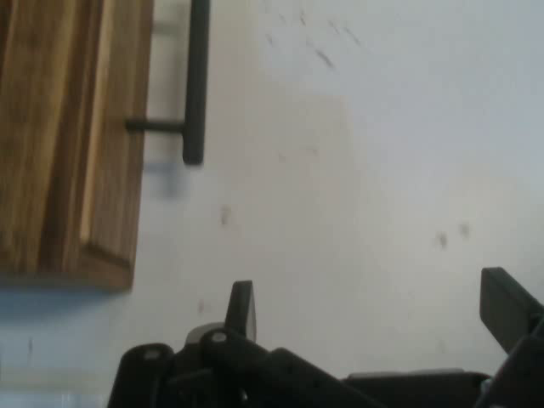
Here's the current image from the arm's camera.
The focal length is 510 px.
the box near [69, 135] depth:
0.29 meters
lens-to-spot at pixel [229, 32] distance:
0.46 meters
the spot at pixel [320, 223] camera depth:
0.42 meters
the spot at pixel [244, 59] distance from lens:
0.46 meters
